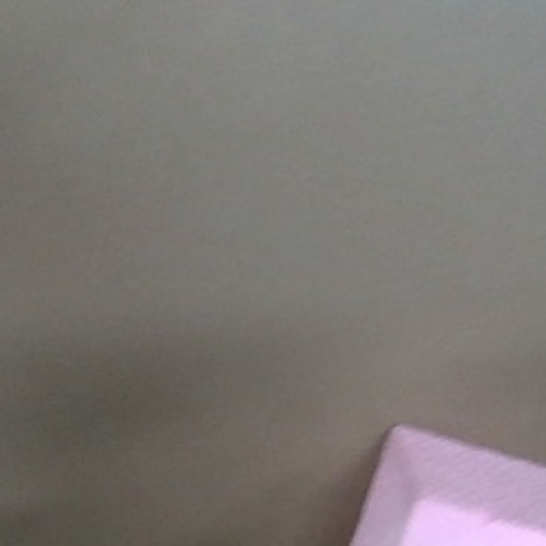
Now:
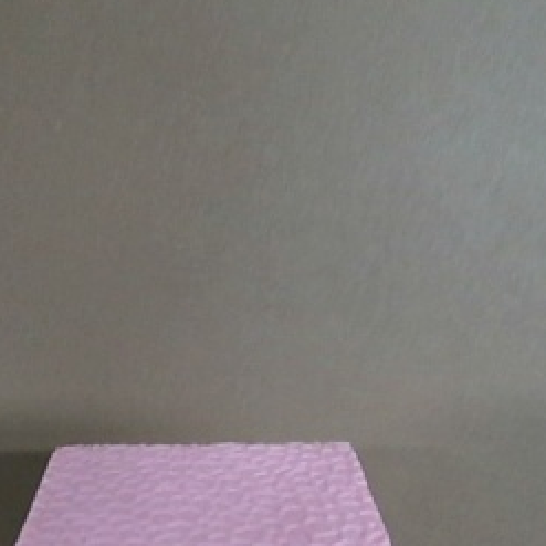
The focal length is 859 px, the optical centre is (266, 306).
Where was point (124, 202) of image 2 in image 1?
out of view
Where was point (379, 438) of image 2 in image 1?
out of view
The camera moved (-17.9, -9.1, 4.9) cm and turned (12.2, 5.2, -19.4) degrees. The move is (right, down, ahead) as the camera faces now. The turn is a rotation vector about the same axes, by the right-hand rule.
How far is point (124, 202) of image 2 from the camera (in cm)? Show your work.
Match in image 1: out of view, so can't triangulate
Depth ≈ 22.4 cm
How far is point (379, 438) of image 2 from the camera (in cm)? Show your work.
Match in image 1: out of view, so can't triangulate
Depth ≈ 22.6 cm
